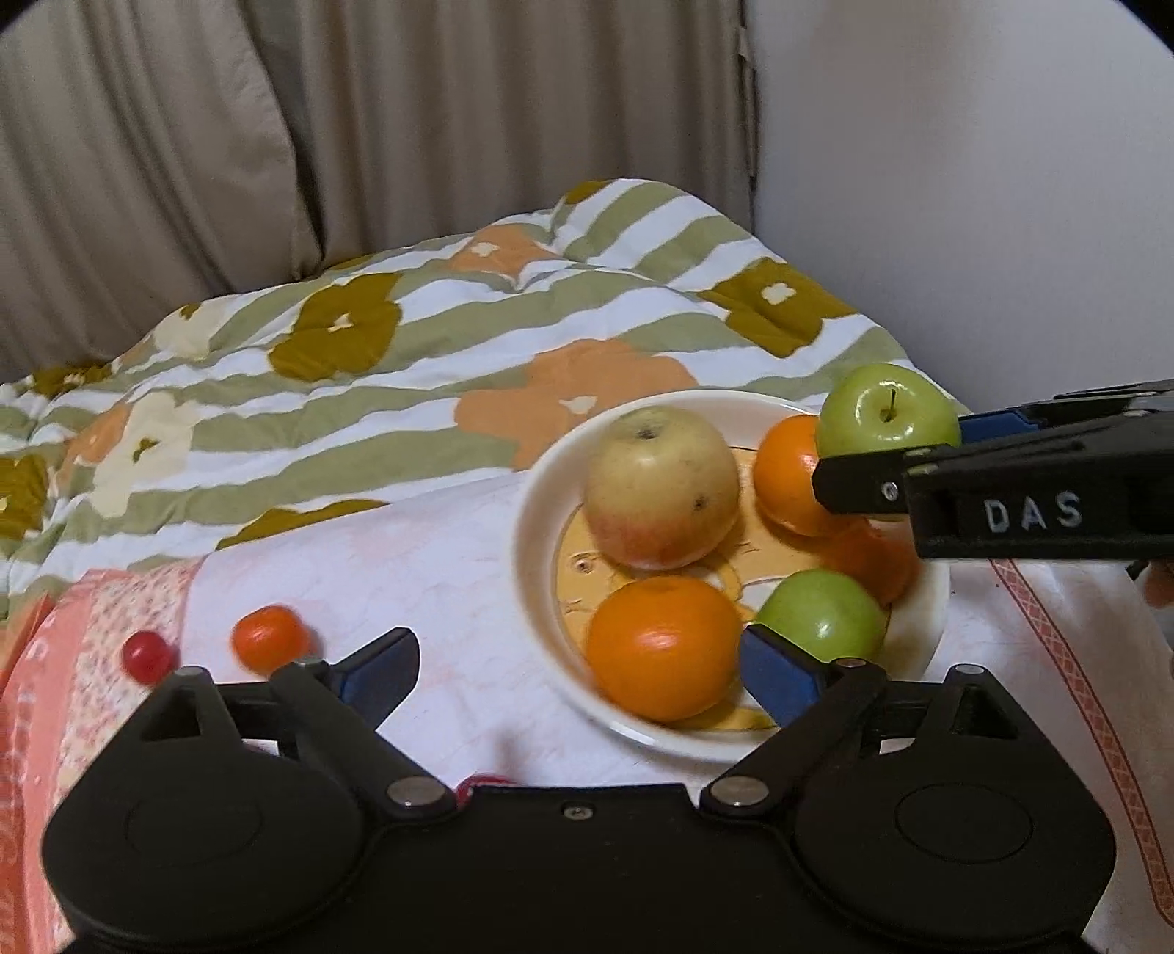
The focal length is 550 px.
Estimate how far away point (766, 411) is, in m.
0.282
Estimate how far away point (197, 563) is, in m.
0.292
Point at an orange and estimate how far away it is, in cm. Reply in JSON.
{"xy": [665, 646], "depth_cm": 17.6}
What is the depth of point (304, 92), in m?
0.747
